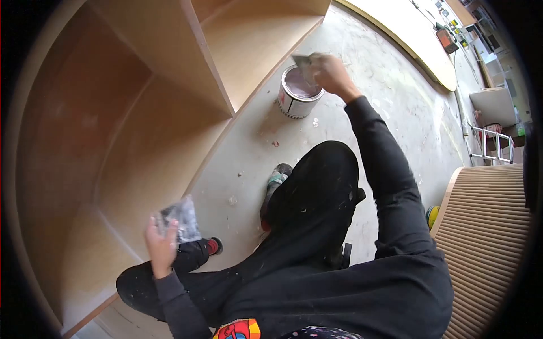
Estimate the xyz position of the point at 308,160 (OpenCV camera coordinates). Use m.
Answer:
(0.084, -0.018, 0.387)

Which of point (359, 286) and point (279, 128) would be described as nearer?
point (359, 286)

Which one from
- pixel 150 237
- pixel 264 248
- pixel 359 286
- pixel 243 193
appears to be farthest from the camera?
pixel 243 193

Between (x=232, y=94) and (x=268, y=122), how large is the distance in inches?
40.15

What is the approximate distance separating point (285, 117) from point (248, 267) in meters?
0.606

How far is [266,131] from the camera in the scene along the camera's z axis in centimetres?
74.5

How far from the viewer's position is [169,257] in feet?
0.920

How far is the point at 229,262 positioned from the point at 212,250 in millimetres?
110

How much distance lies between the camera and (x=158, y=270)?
26.7cm

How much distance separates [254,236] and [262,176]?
0.267 m

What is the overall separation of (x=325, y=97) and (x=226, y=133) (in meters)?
0.479

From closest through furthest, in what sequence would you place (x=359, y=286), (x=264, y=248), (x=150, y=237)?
1. (x=359, y=286)
2. (x=150, y=237)
3. (x=264, y=248)

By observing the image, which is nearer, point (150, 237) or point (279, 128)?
point (150, 237)

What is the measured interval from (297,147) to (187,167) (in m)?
0.468

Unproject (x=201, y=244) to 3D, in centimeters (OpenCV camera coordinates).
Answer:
(-27.6, 30.5, 61.0)

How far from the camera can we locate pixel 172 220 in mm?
319

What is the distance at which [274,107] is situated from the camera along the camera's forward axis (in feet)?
2.450

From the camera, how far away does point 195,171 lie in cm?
65.6

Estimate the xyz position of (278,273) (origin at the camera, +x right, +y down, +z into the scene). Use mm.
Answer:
(17, 222, 321)

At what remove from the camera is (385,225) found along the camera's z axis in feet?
0.814

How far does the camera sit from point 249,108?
2.444ft

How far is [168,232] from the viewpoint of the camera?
30.1 cm
